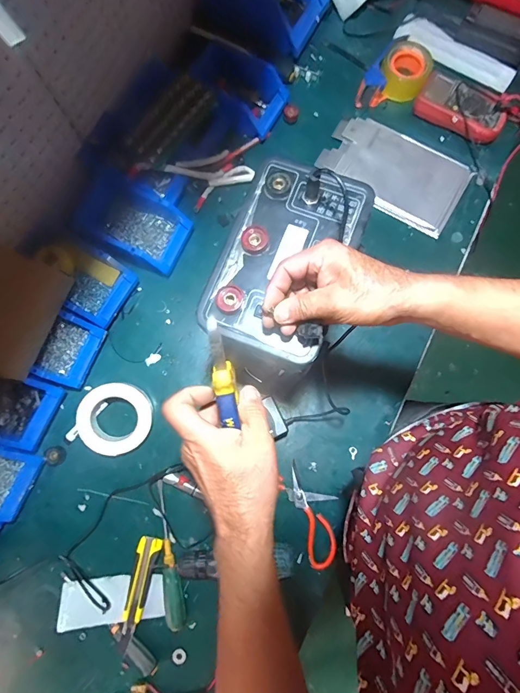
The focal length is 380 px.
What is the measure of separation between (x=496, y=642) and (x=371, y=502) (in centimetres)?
20.6

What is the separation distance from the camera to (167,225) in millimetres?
712

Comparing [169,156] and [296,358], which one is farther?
[169,156]

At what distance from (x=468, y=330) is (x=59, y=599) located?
74.3 cm

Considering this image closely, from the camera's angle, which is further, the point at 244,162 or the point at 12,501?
the point at 244,162

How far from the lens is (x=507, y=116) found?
2.487 ft

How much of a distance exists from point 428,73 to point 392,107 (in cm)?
8.3

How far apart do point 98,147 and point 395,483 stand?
0.720 meters

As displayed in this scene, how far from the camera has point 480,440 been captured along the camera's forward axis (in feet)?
1.022

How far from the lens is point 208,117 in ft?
2.304

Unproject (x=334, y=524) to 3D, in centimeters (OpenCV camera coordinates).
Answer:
(12.6, 30.3, 63.9)

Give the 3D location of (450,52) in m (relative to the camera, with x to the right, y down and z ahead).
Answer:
(0.394, -0.608, 0.777)

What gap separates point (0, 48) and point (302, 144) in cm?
52.2

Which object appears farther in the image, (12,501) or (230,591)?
(12,501)

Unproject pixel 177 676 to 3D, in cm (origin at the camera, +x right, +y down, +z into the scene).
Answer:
(-13.3, 52.7, 60.0)

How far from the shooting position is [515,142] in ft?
2.510

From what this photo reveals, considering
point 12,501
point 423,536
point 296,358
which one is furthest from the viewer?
point 12,501

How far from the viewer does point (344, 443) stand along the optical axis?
0.674m

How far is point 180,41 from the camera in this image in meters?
0.754

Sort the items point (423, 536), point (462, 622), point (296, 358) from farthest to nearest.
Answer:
point (296, 358) > point (423, 536) > point (462, 622)

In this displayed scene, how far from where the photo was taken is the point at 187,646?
61.2 centimetres

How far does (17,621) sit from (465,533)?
28.53 inches

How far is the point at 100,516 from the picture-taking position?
2.138ft
